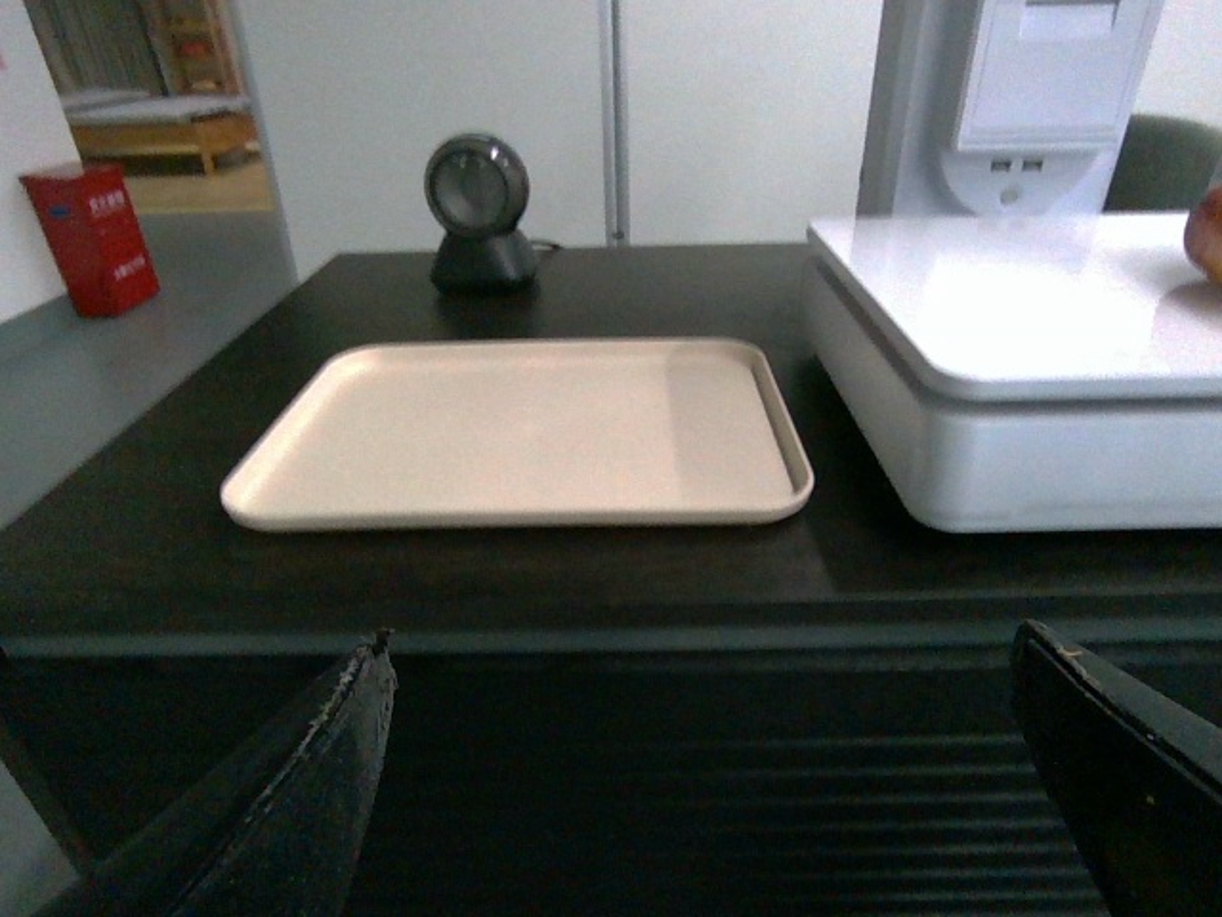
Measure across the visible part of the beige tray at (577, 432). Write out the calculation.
Real size ≈ 30.5 cm
Edge pixels: (263, 438), (794, 429)
Size in the image = √((794 - 263)² + (438 - 429)²) = 531 px
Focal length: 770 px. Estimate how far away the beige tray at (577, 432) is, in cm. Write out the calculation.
Depth = focal length · real size / size in the image = 770 · 30.5 / 531 = 44.2 cm
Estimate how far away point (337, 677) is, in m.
0.088
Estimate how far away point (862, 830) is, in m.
0.383
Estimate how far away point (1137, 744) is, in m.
0.077
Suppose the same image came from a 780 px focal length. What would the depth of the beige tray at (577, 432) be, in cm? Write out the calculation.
Depth = focal length · real size / size in the image = 780 · 30.5 / 531 = 44.8 cm
